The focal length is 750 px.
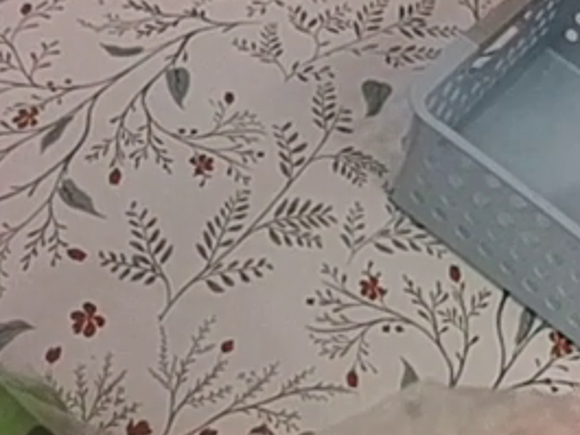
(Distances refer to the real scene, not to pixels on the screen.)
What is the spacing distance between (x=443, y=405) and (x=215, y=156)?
181 mm

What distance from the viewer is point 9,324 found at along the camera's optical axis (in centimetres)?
34.0

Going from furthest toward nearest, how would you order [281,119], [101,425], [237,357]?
[281,119] > [237,357] > [101,425]

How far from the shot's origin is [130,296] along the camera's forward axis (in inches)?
14.04

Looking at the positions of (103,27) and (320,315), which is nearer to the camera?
(320,315)

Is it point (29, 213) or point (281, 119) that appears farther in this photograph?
point (281, 119)

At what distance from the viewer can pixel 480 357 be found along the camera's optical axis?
1.189ft

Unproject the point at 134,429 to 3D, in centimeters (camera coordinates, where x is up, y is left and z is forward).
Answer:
(-9.4, 7.1, 32.1)

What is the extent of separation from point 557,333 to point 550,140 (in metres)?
0.132

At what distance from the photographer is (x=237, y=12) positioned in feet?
1.551

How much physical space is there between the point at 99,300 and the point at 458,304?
18.1cm

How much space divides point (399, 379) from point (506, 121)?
18.8 centimetres

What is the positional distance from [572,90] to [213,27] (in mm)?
240

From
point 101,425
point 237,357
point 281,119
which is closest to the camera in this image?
point 101,425

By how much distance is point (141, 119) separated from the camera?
41.6cm

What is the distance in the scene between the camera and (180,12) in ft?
1.531

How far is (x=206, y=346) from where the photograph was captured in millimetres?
348

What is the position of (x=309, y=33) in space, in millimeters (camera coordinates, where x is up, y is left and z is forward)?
(118, -12, 471)

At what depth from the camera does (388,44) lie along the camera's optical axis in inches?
18.72

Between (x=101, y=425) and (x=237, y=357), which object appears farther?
(x=237, y=357)

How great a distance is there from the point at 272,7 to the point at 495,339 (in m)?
0.258

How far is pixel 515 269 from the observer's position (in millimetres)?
364

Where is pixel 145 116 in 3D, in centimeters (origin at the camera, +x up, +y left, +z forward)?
(5.7, 8.2, 41.7)
